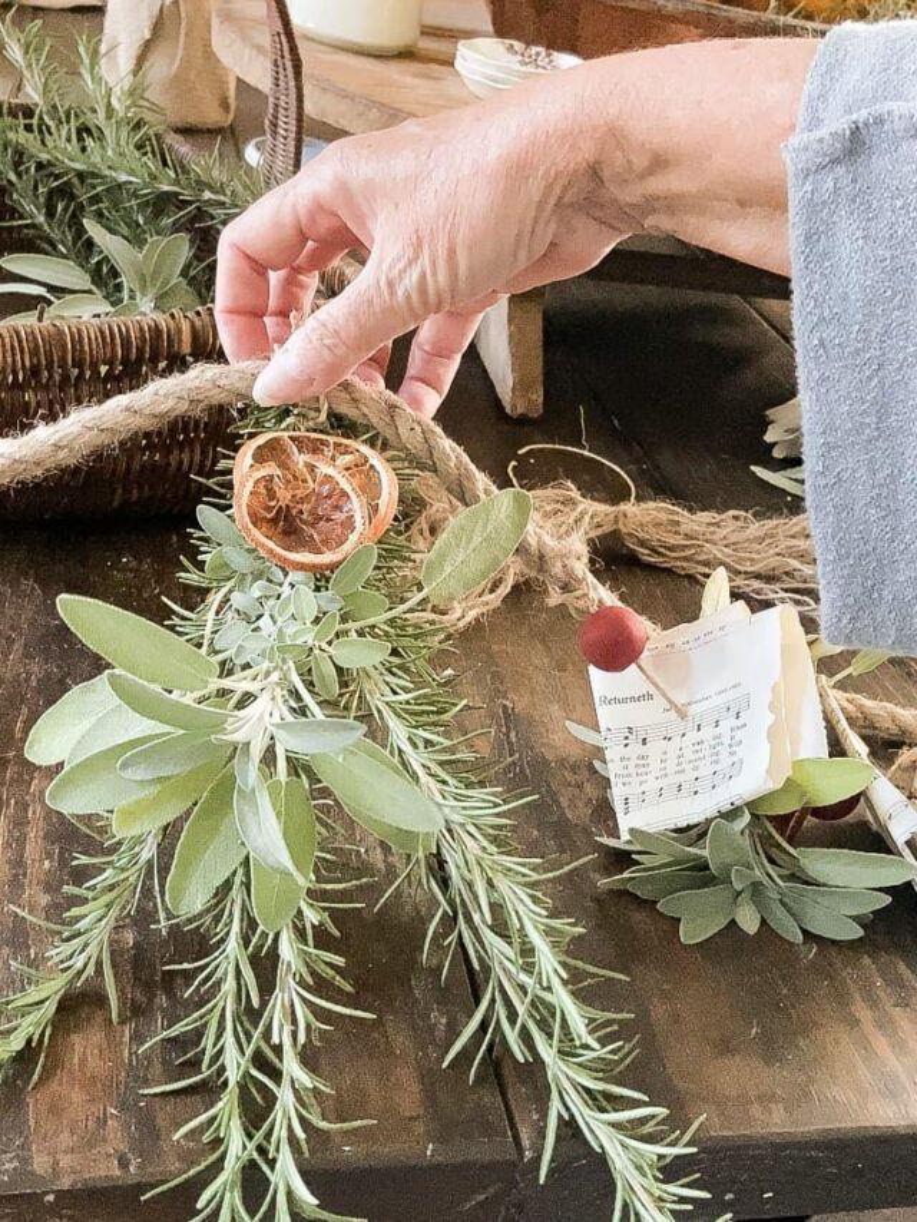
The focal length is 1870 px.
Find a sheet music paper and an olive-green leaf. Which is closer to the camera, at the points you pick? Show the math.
Sheet music paper: at (721, 721), depth: about 73.3 cm
Olive-green leaf: at (136, 645), depth: about 65.3 cm
Depths: 65.3 < 73.3
Closer: olive-green leaf
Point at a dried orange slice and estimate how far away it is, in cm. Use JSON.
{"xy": [311, 497], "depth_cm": 76.4}
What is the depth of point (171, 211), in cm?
104.3
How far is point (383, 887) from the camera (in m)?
0.721
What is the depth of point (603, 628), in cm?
72.6
